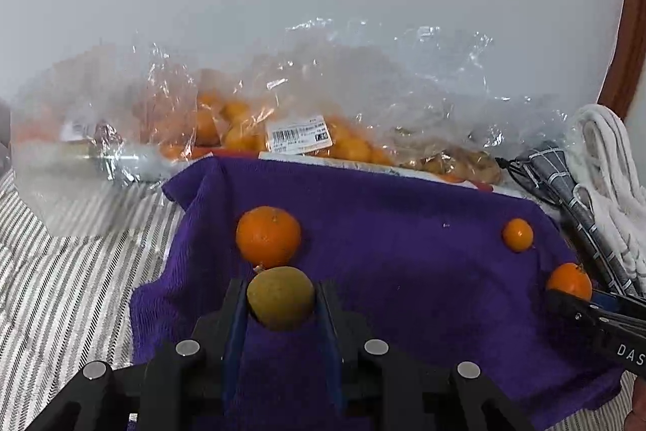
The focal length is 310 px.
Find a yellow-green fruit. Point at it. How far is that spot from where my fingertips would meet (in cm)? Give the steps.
Where the fingertips would meet: at (280, 289), depth ≈ 13.1 cm
Yellow-green fruit: at (280, 293), depth ≈ 10.9 cm
Forward = object depth − fingertip depth = 10.9 − 13.1 = -2.2 cm
Right of the fingertips ≈ 0.0 cm
Down from the fingertips ≈ -0.5 cm
Straight-line distance = √(forward² + right² + down²) = √((-2.2)² + 0.0² + (-0.5)²) = 2.3 cm
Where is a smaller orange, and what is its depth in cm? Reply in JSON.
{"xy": [518, 236], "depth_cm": 22.4}
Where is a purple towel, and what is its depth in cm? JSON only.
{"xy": [415, 256], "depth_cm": 21.6}
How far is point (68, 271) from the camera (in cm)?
17.1
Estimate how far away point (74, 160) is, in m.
0.225
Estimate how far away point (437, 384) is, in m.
0.065
